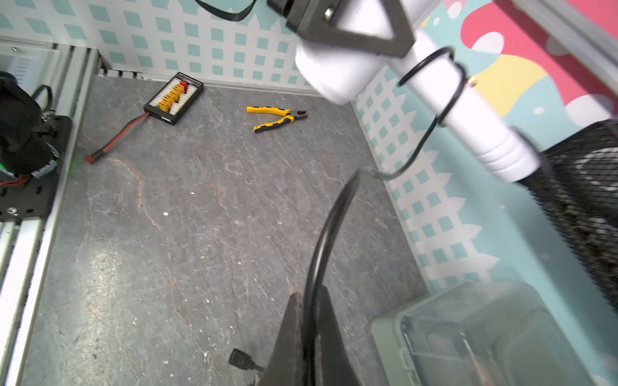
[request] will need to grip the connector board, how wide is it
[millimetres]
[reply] 74 mm
